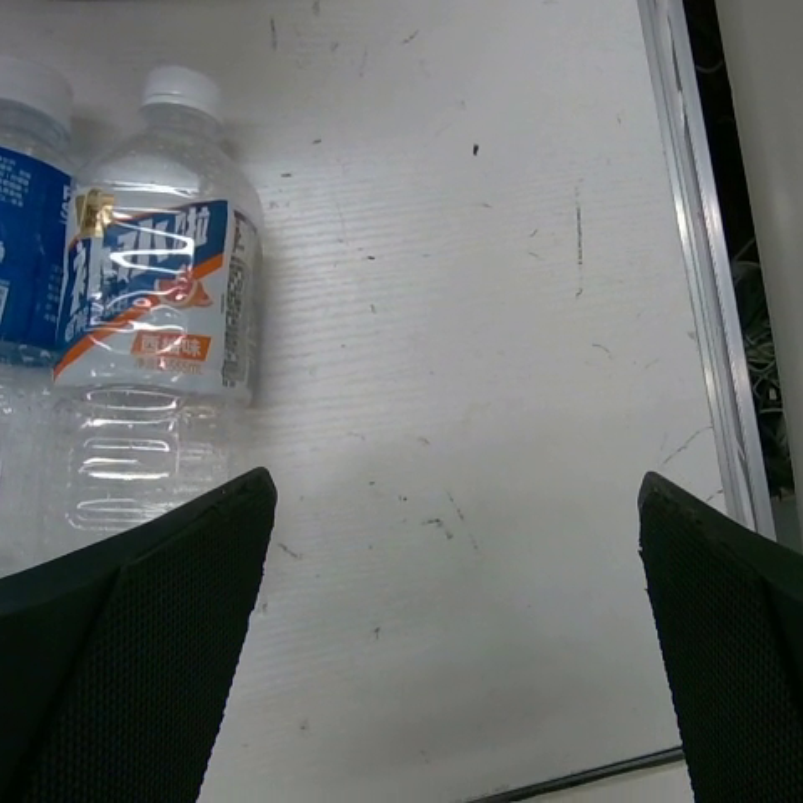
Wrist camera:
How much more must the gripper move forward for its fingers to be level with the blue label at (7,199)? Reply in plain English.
The fingertips would draw even with the blue label at (7,199) after a forward move of 12.0 cm.
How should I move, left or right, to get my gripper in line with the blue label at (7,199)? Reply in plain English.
Aligning the TCP with the blue label at (7,199) requires a shift to the left.
